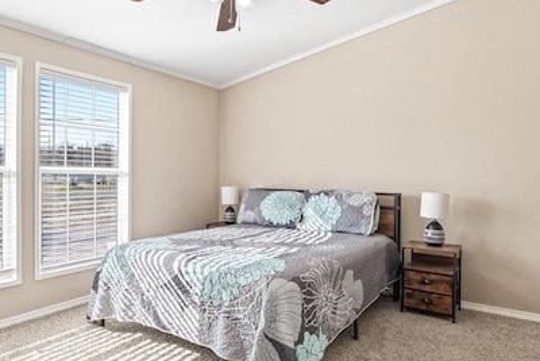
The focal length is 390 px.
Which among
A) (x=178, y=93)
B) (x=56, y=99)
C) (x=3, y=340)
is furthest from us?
(x=178, y=93)

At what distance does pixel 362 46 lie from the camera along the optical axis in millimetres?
4410

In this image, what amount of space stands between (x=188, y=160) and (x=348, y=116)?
77.0 inches

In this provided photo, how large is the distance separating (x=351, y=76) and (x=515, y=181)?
1816 mm

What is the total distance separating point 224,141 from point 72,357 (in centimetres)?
344

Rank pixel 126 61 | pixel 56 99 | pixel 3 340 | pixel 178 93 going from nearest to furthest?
pixel 3 340
pixel 56 99
pixel 126 61
pixel 178 93

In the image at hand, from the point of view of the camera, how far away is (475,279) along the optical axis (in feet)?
12.9

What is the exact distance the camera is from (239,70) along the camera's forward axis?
4.95 m

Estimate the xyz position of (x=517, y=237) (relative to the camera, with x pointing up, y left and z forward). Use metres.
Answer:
(-0.49, -2.10, 3.78)

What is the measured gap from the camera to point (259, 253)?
285 centimetres

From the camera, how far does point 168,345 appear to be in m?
2.77

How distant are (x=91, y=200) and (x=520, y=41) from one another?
163 inches

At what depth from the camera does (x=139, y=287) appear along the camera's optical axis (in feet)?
8.98

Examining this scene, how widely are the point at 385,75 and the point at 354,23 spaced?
24.2 inches

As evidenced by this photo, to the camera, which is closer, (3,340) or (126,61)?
(3,340)

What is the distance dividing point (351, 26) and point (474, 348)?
10.1 feet

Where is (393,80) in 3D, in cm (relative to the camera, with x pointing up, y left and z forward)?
(102, -122, 425)

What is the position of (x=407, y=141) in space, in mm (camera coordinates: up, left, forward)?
(394, -1337, 4204)

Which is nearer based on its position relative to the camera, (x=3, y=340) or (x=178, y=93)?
(x=3, y=340)

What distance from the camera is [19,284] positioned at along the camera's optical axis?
301 centimetres

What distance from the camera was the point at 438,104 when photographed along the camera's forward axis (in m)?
4.06

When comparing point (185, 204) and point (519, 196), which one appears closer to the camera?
point (519, 196)

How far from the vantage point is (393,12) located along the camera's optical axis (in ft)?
13.3
